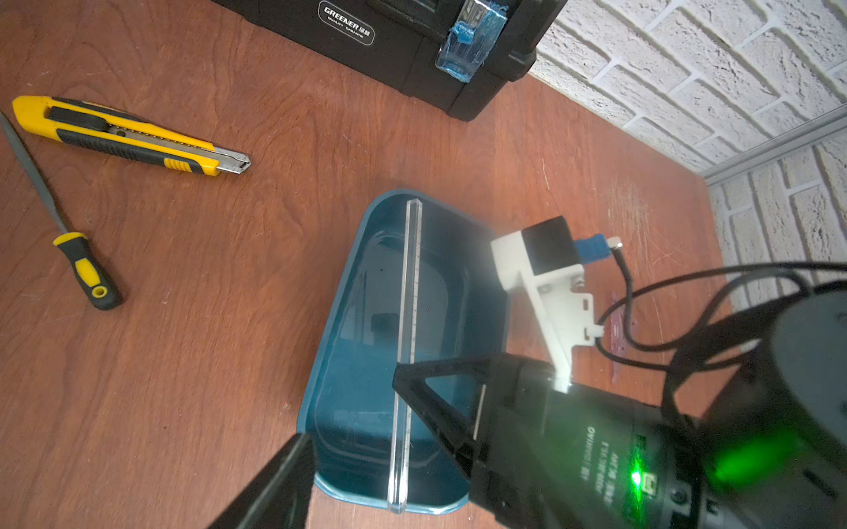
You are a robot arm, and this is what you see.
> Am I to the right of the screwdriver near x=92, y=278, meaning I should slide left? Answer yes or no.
yes
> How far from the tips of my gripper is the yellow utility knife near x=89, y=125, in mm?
approx. 341 millimeters
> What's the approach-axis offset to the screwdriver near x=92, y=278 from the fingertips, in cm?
approx. 13.2 centimeters
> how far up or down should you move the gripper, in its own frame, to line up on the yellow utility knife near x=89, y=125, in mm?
up by 77 millimeters
